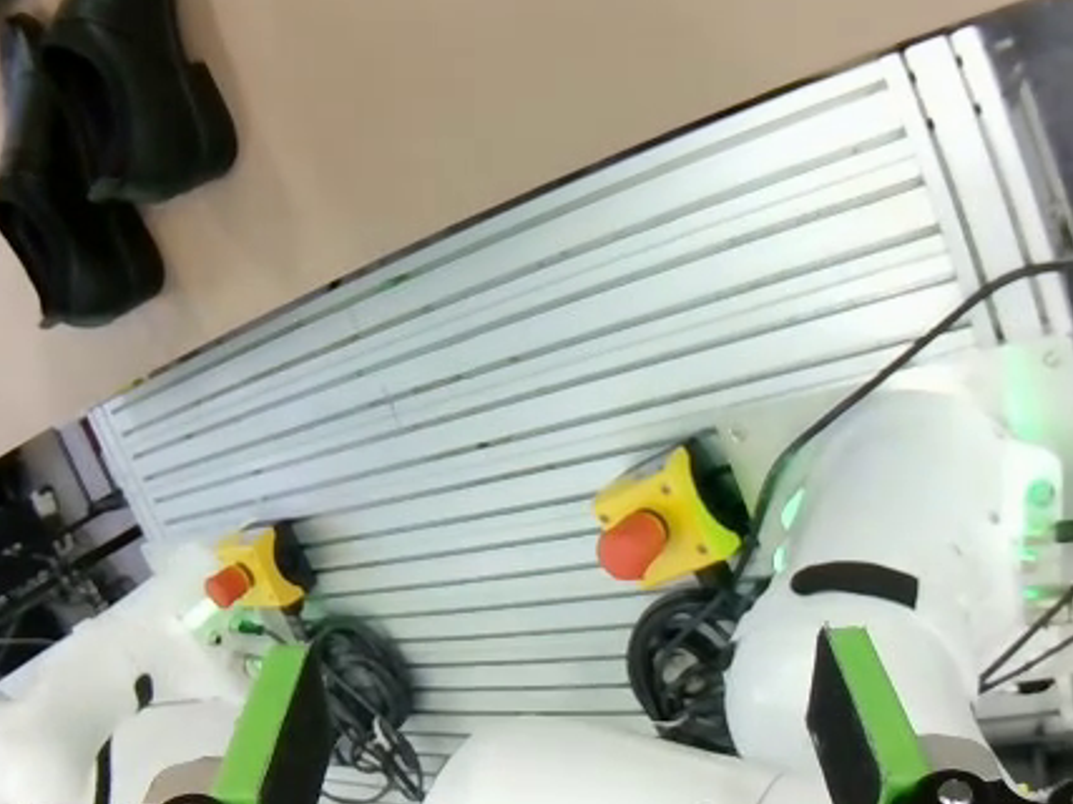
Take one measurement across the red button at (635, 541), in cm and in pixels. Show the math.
True span ≈ 4.8 cm
Endpoints: (607, 569), (659, 518)
Apparent span = √((659 - 607)² + (569 - 518)²) = 73 px
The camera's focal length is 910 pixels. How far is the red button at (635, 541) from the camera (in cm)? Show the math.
Distance = focal length × true span / apparent span = 910 × 4.8 / 73 = 59.8 cm
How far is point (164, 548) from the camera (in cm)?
108.1
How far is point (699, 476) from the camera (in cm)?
63.1
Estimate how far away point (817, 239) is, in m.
0.540
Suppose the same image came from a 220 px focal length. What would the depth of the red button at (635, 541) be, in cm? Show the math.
Distance = focal length × true span / apparent span = 220 × 4.8 / 73 = 14.5 cm
